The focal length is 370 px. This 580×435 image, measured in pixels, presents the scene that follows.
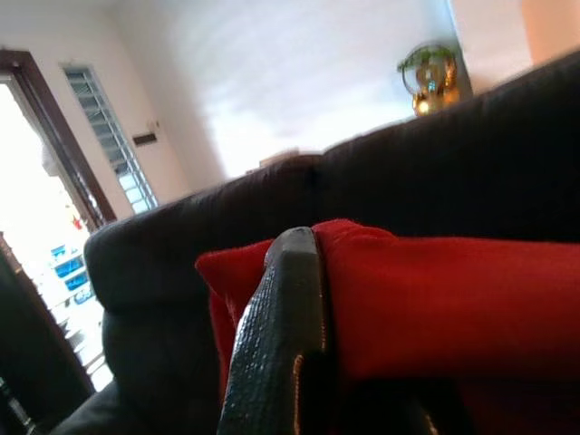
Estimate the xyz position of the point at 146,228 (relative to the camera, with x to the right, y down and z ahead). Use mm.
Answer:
(-317, 26, 796)

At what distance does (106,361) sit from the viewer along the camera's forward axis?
86.4cm

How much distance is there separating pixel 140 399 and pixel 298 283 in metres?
0.915

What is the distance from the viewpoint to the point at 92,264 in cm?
89.1

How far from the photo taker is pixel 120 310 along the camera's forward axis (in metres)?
0.854

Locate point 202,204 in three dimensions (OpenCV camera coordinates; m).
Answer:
(-0.181, -0.025, 0.737)

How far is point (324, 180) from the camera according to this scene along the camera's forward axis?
60.1 cm

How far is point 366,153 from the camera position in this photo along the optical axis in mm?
568

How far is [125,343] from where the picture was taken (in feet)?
2.744

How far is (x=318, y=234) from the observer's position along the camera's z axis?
0.280 feet

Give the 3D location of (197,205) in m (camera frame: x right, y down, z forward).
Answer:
(-0.195, -0.023, 0.746)

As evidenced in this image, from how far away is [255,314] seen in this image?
0.061 m

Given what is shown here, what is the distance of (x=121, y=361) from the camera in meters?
0.839

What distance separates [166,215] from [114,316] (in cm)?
29.8
